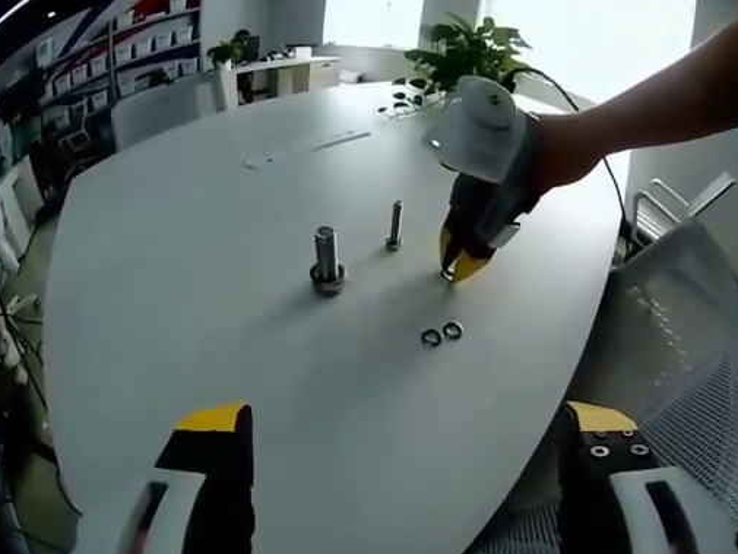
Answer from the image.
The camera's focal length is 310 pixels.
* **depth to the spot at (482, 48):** 711 millimeters.
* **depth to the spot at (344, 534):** 155 millimeters.
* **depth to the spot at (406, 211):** 433 millimeters.
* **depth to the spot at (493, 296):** 318 millimeters.
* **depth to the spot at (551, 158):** 210 millimeters.
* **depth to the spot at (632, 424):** 68 millimeters.
